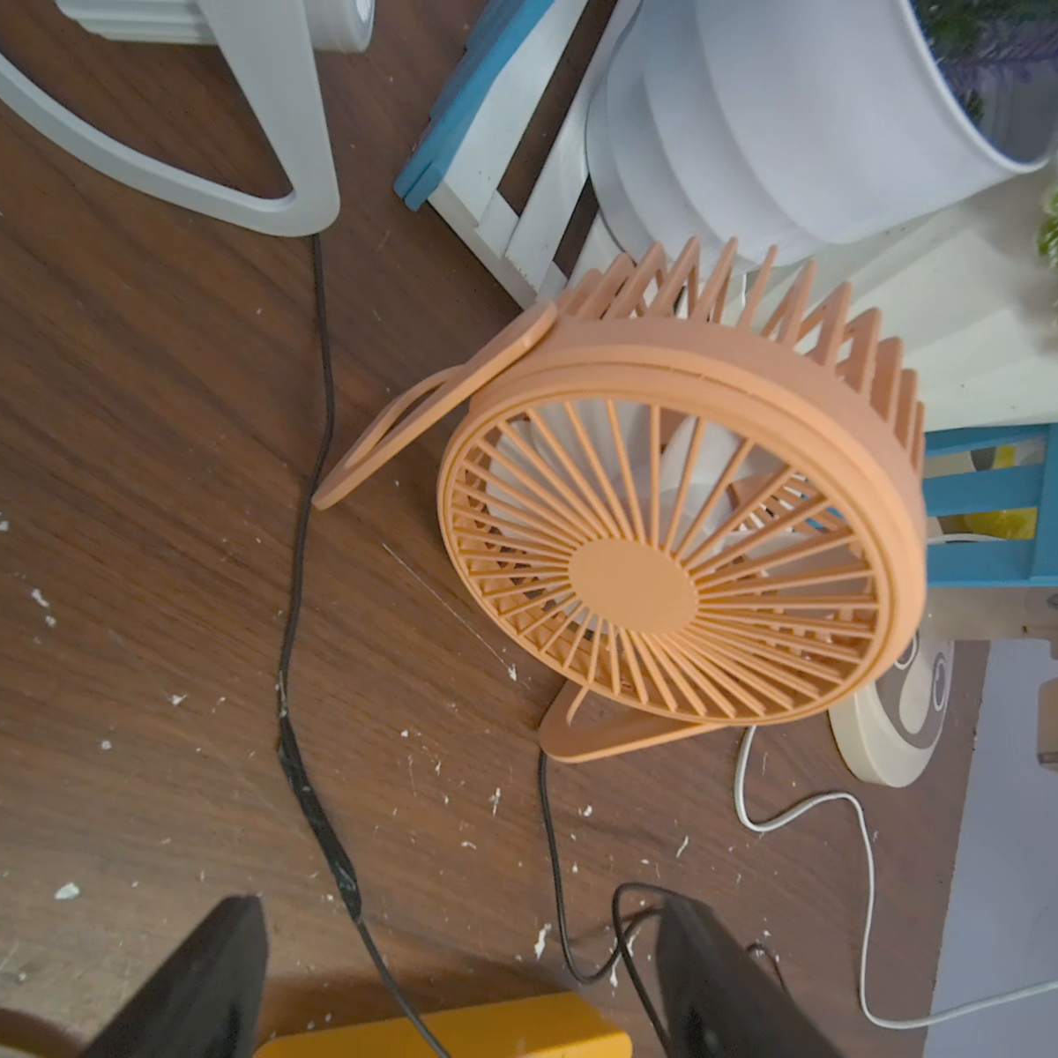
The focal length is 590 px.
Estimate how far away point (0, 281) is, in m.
0.160
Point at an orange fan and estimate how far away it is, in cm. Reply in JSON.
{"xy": [681, 540], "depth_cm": 15.7}
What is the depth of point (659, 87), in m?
0.196
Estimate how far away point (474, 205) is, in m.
0.215
